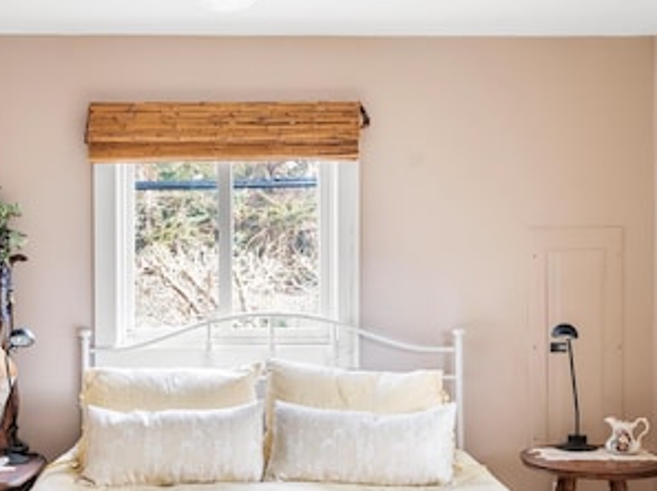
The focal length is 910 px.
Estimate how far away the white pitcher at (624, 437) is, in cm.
357.6
